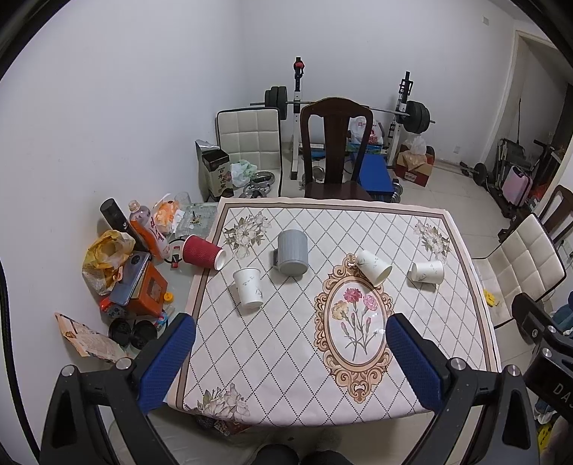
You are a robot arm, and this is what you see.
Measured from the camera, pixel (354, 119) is 202.7 cm away.
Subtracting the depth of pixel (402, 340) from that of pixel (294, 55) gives 163.8 cm.
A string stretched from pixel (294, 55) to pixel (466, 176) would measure 258.1 cm.
